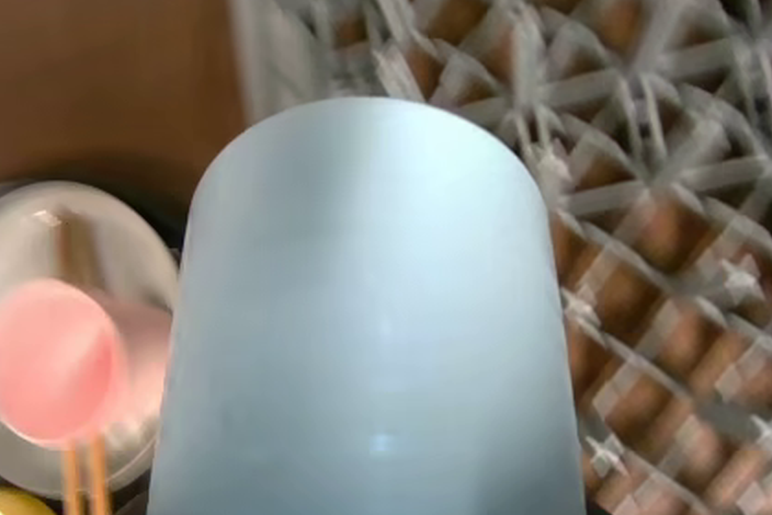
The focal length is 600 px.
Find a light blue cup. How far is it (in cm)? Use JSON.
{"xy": [366, 368], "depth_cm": 7.1}
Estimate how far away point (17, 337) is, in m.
0.29
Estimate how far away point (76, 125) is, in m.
0.39
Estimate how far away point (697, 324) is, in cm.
28.0
